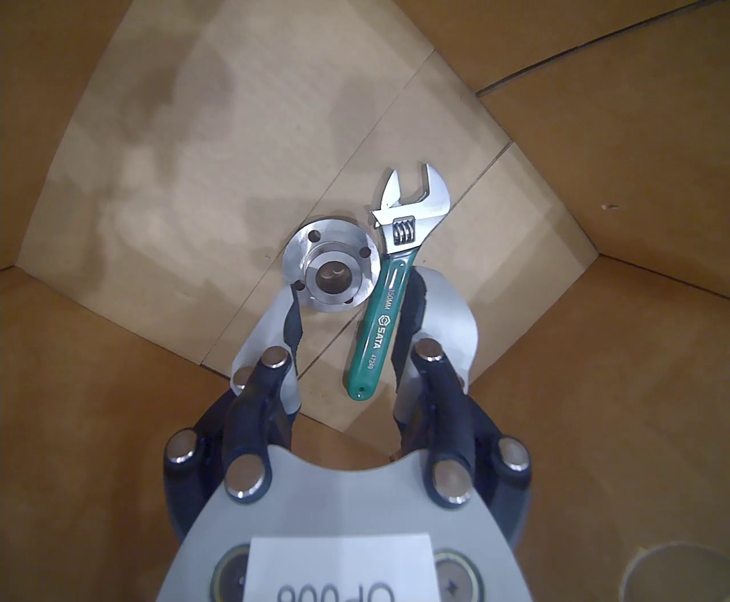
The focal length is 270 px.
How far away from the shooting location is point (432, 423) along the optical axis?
6.8 centimetres

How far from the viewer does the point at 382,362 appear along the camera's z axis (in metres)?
0.182

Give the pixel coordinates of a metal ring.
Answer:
(330, 272)

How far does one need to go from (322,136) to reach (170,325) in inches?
5.45

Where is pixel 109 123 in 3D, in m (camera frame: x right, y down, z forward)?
(-0.113, -0.077, 0.117)

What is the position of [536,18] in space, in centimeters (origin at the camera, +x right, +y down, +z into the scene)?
(6.0, -8.9, 7.9)

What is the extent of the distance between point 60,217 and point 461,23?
20.8 cm

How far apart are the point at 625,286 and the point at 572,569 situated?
0.155m

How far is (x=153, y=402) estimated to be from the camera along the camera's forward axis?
13.6 centimetres

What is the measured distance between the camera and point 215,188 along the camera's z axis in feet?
0.447

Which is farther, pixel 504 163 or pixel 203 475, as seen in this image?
pixel 504 163

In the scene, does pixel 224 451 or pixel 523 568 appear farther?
pixel 523 568

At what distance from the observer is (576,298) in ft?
0.590

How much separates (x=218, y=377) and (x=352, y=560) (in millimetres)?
157

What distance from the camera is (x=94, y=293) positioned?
14.8 centimetres

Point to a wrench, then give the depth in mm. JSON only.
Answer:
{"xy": [393, 275], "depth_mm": 162}

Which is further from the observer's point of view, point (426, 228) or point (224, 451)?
point (426, 228)

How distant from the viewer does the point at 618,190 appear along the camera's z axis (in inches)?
4.67

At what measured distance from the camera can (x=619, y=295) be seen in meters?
0.158
